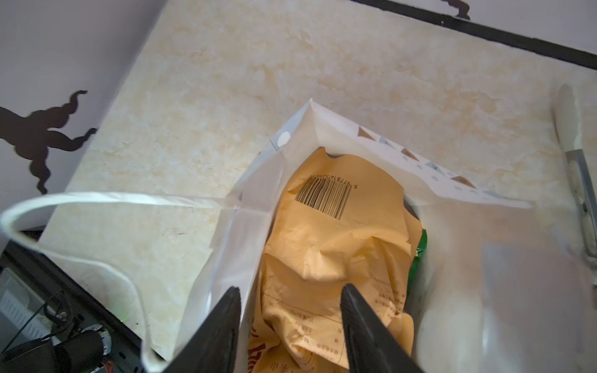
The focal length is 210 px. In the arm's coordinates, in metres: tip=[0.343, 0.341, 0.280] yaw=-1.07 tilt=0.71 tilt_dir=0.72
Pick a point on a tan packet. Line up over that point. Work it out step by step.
Tan packet: pixel (345, 236)
Going straight down, the gripper lands at: (306, 265)
Error right in the picture ≈ 0.033 m
Error up in the picture ≈ 0.022 m
Picture right, in the arm's axes = (cos(yaw), sin(yaw)) = (cos(-1.07), sin(-1.07)) = (0.480, -0.877)
Picture up, in the arm's axes = (-sin(yaw), cos(yaw)) = (0.877, 0.480)
Move = error right × picture right + error up × picture up = 0.033 × (0.480, -0.877) + 0.022 × (0.877, 0.480) = (0.035, -0.018) m
Target = tip + move = (0.343, 0.341) + (0.035, -0.018) = (0.378, 0.323) m
Distance to move = √(0.035² + (-0.018)²) = 0.039 m
Lined up already (within 0.02 m)? 0.039 ≥ 0.02, so no
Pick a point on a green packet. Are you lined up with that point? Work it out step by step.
Green packet: pixel (421, 246)
Going straight down, the gripper lands at: (306, 265)
Error right in the picture ≈ 0.112 m
Error up in the picture ≈ 0.009 m
Picture right, in the arm's axes = (cos(yaw), sin(yaw)) = (cos(-1.07), sin(-1.07)) = (0.480, -0.877)
Picture up, in the arm's axes = (-sin(yaw), cos(yaw)) = (0.877, 0.480)
Move = error right × picture right + error up × picture up = 0.112 × (0.480, -0.877) + 0.009 × (0.877, 0.480) = (0.062, -0.094) m
Target = tip + move = (0.343, 0.341) + (0.062, -0.094) = (0.405, 0.247) m
Distance to move = √(0.062² + (-0.094)²) = 0.113 m
Lined up (within 0.02 m)? 0.113 ≥ 0.02, so no
